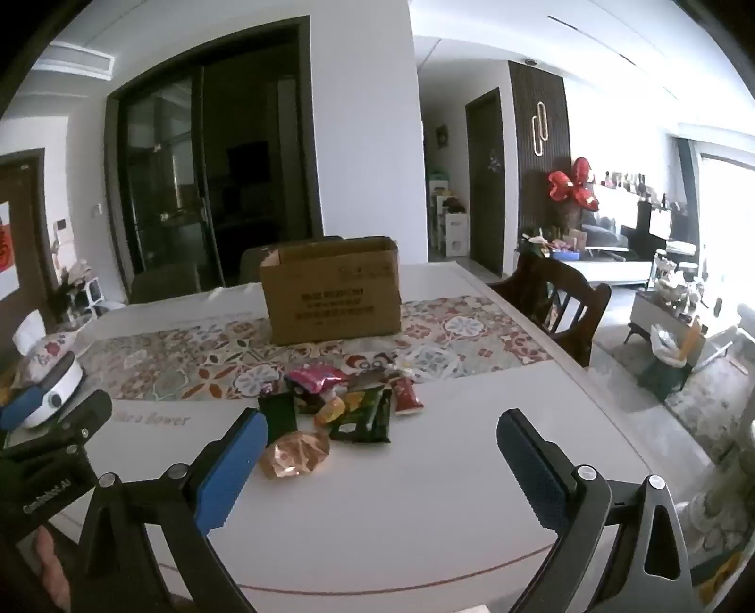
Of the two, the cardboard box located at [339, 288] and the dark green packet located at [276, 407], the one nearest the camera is the dark green packet.
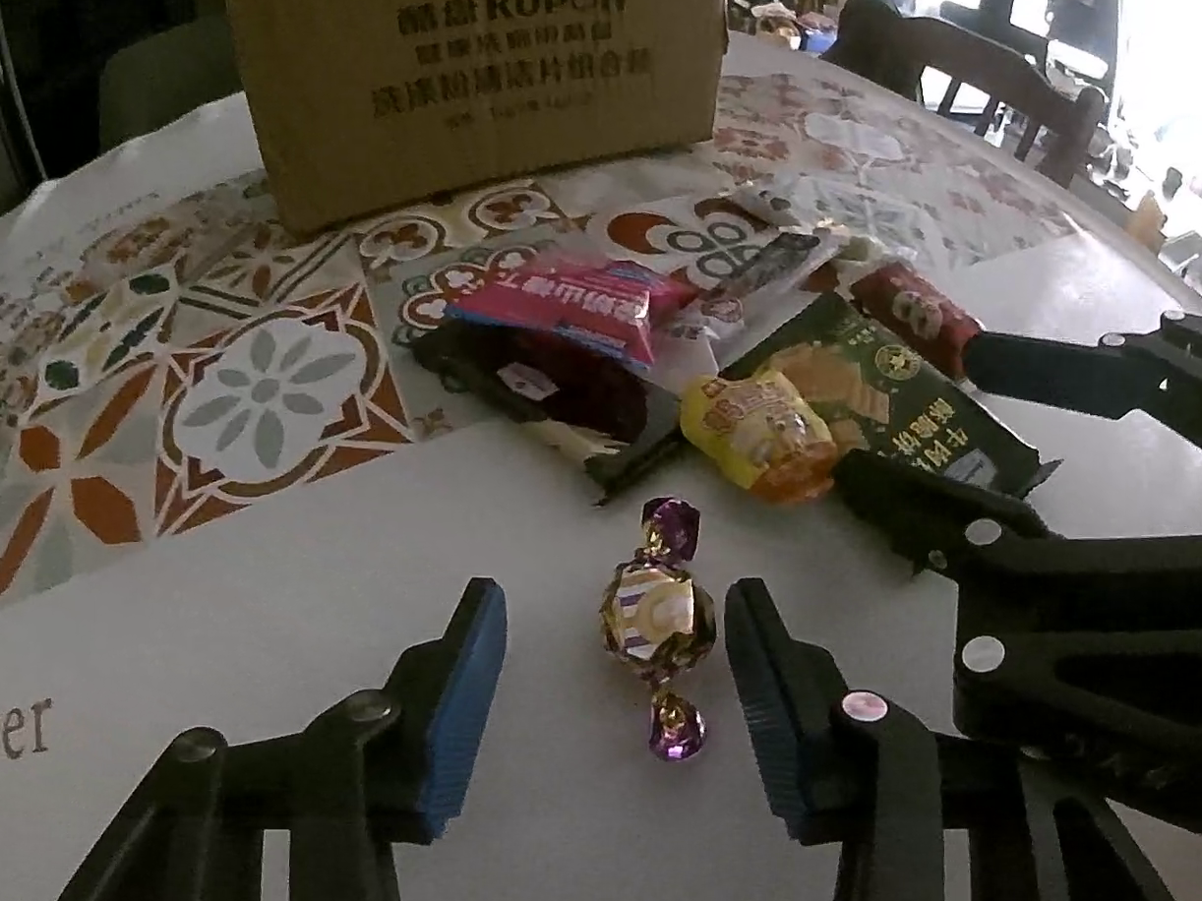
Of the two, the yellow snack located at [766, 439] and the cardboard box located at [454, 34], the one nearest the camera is the yellow snack.
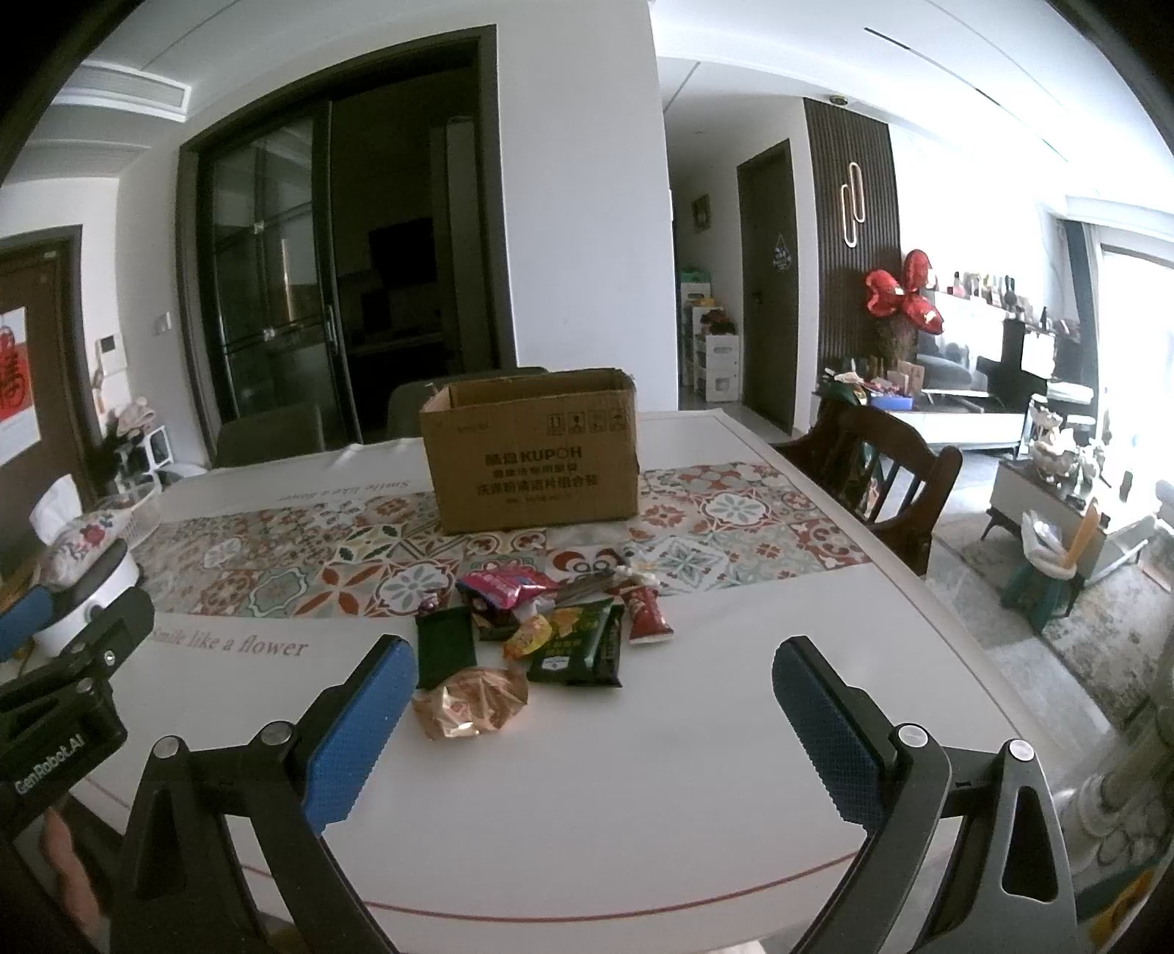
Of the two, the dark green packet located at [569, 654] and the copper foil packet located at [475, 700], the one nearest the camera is the copper foil packet.
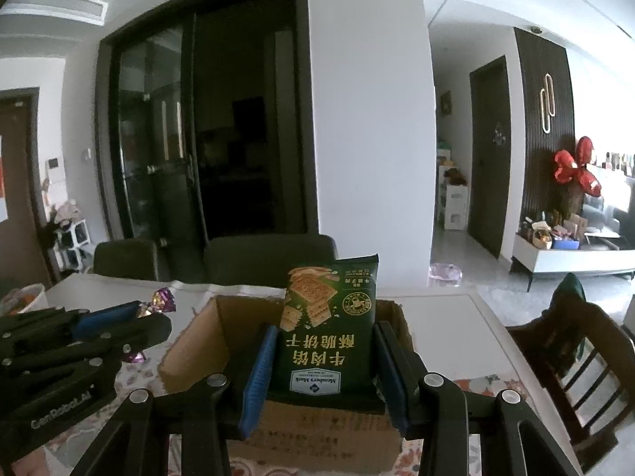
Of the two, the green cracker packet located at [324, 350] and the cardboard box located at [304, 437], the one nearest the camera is the green cracker packet.
